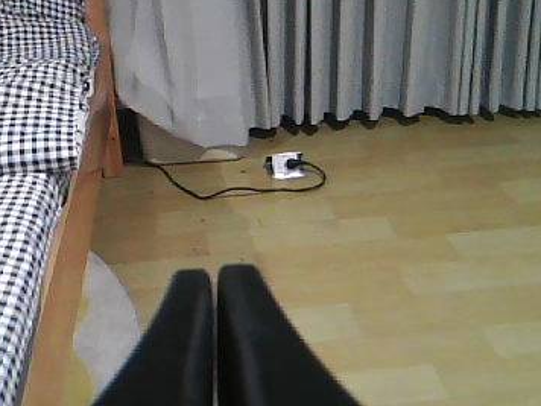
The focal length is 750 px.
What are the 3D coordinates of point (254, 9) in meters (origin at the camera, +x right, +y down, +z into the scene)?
(-0.047, -0.604, 2.326)

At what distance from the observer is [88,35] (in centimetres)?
195.5

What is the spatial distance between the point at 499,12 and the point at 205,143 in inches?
40.33

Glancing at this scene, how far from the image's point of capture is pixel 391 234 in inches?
78.15

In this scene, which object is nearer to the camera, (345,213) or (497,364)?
(497,364)

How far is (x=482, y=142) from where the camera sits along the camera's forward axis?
2.467 metres

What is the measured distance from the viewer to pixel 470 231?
6.539 ft

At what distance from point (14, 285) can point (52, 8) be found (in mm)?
1230

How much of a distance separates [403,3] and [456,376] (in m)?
1.339

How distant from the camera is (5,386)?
2.773ft

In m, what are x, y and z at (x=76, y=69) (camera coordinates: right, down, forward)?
(-0.410, -0.283, 1.562)

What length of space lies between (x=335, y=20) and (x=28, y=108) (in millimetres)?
1343

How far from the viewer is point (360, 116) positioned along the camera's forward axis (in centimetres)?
267.0

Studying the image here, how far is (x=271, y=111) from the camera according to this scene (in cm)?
249.0

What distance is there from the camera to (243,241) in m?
1.968

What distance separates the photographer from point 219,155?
238.8 cm

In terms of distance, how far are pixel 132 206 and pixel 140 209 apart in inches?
1.30

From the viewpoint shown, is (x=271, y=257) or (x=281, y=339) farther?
(x=271, y=257)

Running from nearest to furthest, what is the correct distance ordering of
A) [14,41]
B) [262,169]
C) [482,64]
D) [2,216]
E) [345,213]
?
[2,216]
[14,41]
[345,213]
[262,169]
[482,64]

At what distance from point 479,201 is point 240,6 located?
2.979 ft

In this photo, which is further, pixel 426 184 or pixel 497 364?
pixel 426 184

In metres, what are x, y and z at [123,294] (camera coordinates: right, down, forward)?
(-0.338, 0.210, 1.752)

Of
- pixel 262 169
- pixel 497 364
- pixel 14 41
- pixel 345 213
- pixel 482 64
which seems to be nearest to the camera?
pixel 497 364
